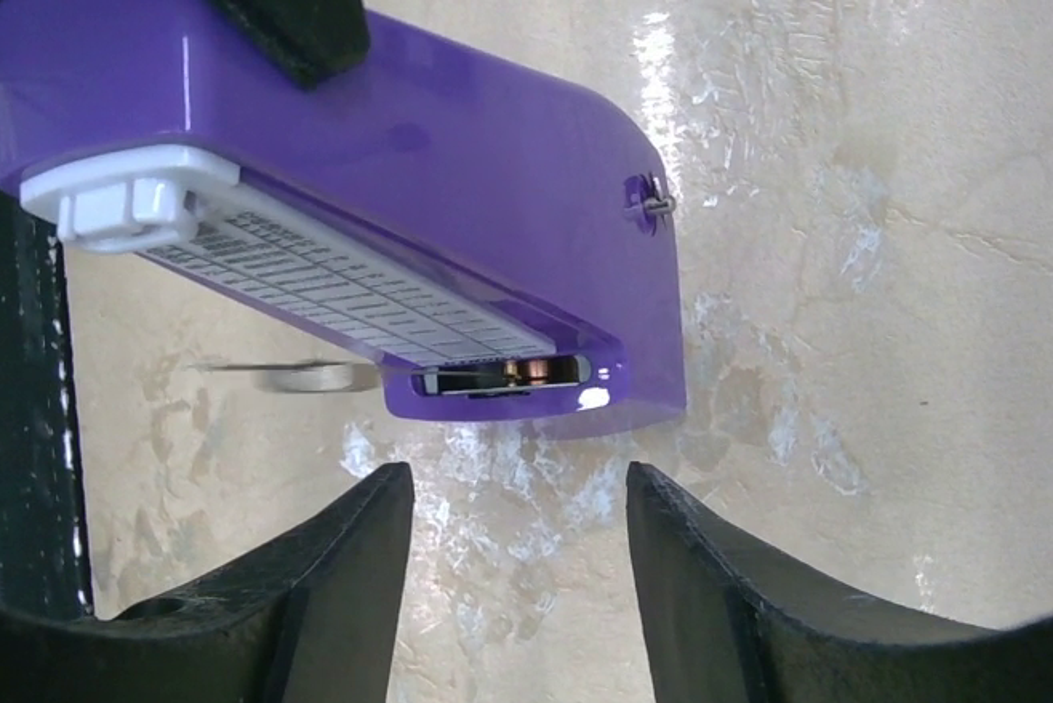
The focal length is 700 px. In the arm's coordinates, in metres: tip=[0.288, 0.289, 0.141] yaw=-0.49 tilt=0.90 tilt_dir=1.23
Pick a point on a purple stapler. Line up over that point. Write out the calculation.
Purple stapler: pixel (421, 207)
Going straight down, the gripper lands at: (577, 483)
Gap right in the picture ~ -0.009 m
Gap up in the picture ~ 0.055 m
Picture right, in the arm's axes = (cos(yaw), sin(yaw)) = (cos(-0.49), sin(-0.49)) = (0.882, -0.471)
Picture up, in the arm's axes = (-sin(yaw), cos(yaw)) = (0.471, 0.882)
Move = gap right * picture right + gap up * picture up = -0.009 * (0.882, -0.471) + 0.055 * (0.471, 0.882) = (0.018, 0.053) m
Target = tip + move = (0.288, 0.289) + (0.018, 0.053) = (0.306, 0.342) m
Length of the move = sqrt(0.018**2 + 0.053**2) = 0.056 m
Lined up before moving (within 0.02 m)? 0.056 >= 0.02, so no
